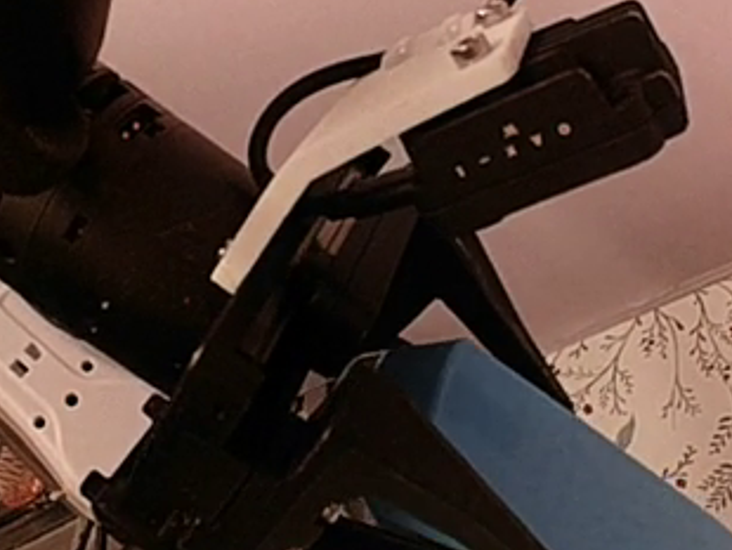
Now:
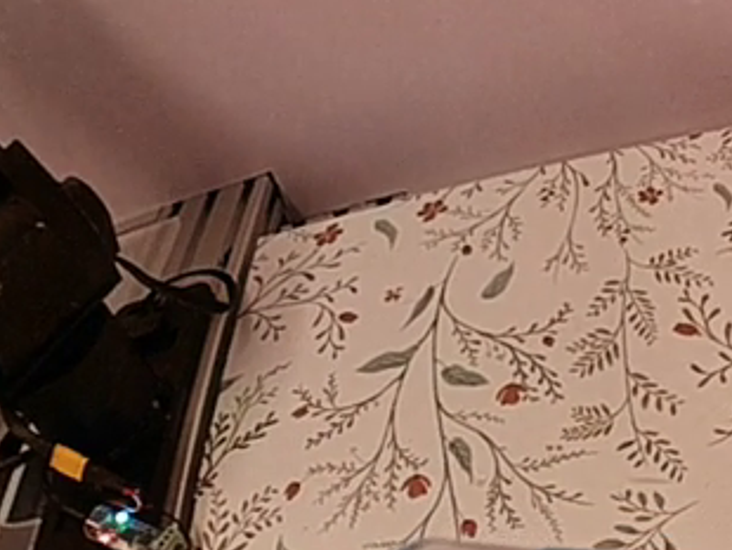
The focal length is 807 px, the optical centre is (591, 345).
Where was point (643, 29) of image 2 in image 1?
[699, 168]
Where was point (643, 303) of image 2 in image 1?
out of view
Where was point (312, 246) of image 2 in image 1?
hidden
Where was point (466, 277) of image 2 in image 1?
hidden
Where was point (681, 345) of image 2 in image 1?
out of view
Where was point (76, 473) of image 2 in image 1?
out of view
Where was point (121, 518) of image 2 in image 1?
out of view
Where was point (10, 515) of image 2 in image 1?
out of view
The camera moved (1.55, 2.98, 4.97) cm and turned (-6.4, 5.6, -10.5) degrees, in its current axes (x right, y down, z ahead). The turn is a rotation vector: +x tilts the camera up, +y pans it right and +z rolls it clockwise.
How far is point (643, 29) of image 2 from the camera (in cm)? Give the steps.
Match in image 1: (699, 168)
Lens distortion: too large to triangulate
Estimated depth ≈ 48.7 cm
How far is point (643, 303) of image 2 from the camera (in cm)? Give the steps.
Match in image 1: out of view, so can't triangulate
Estimated depth ≈ 36.5 cm
